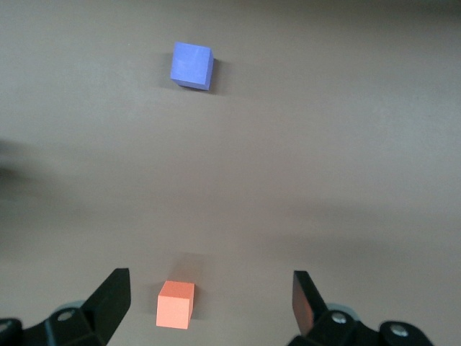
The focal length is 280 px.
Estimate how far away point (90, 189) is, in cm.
55.3
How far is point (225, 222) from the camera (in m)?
0.558
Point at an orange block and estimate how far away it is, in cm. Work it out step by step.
Pixel: (175, 302)
Opposite edges: (158, 303), (192, 306)
Size in pixels = √((192 - 158)² + (306 - 303)²) = 34 px
Real size ≈ 6.5 cm
Depth = focal length × real size / size in pixels = 280 × 6.5 / 34 = 53.5 cm
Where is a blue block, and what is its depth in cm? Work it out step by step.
Pixel: (192, 60)
Opposite edges: (188, 86), (195, 45)
Size in pixels = √((195 - 188)² + (86 - 45)²) = 42 px
Real size ≈ 6.7 cm
Depth = focal length × real size / size in pixels = 280 × 6.7 / 42 = 44.7 cm
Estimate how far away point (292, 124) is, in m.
0.528
